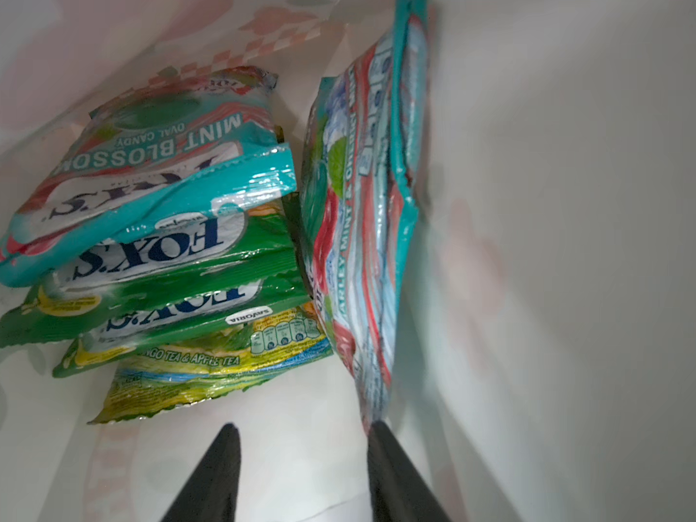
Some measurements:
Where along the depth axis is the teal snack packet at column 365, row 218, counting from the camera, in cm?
11.1 centimeters.

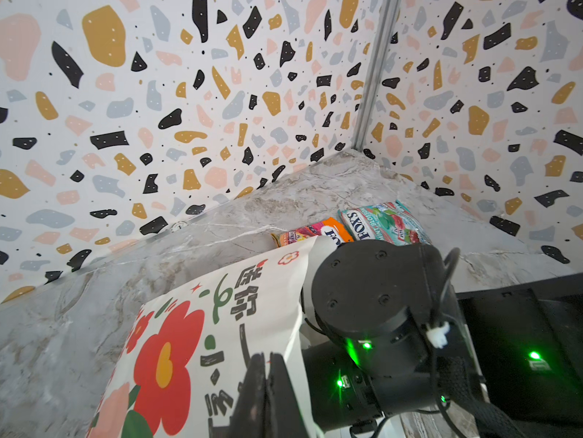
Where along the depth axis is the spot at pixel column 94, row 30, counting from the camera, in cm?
32.5 centimeters.

